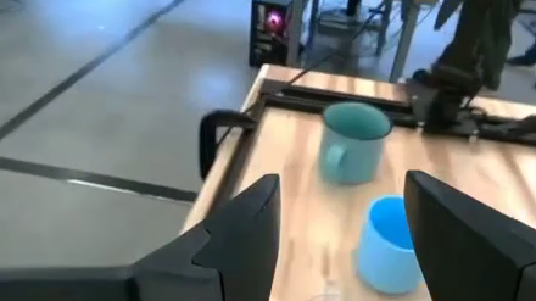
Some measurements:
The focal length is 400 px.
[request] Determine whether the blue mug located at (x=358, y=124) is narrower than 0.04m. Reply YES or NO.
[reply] NO.
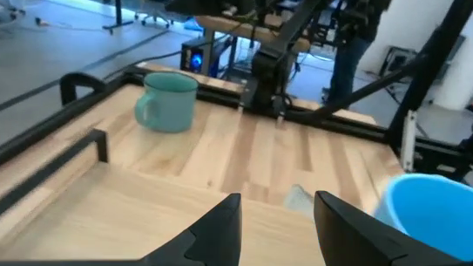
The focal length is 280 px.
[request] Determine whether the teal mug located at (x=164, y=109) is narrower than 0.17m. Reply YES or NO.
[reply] YES.
